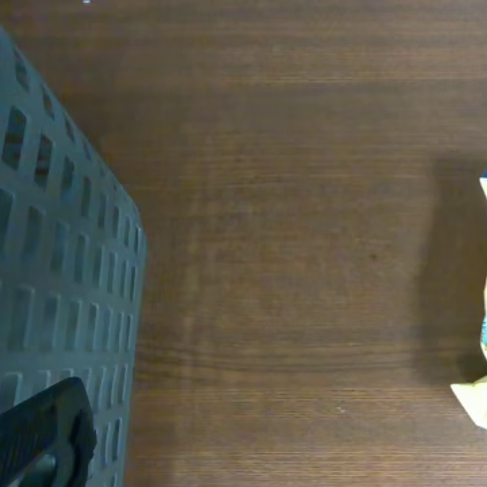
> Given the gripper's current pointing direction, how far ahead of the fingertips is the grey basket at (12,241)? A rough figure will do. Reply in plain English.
Along where the gripper points, the separation between its tips and the grey basket is 86 mm.
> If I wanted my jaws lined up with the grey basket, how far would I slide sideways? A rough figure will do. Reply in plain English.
The lateral offset of the grey basket from the gripper fingertips is 118 mm to the left.
